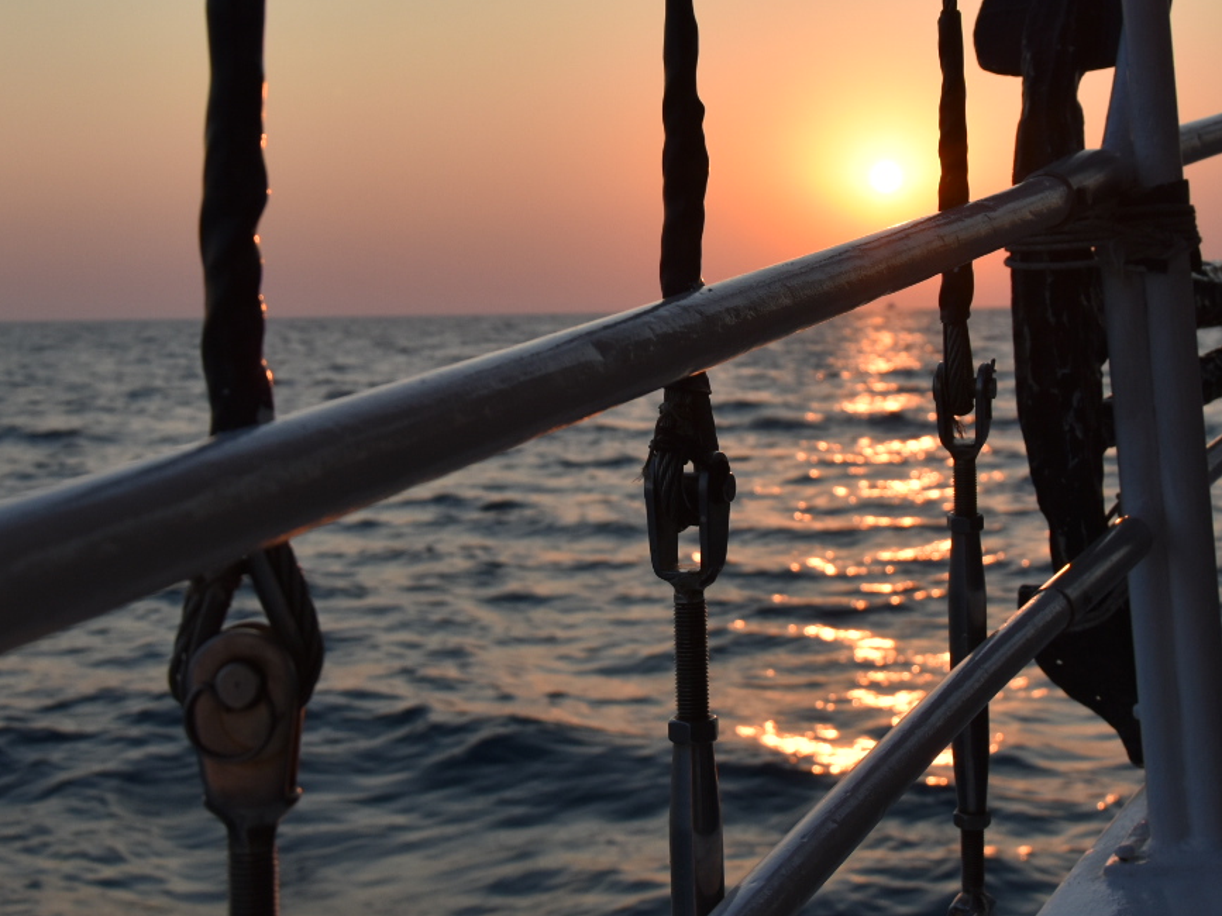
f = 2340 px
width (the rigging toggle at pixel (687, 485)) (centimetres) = 4.8
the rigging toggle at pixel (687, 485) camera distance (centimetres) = 127.8
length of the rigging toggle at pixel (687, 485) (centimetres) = 11.5
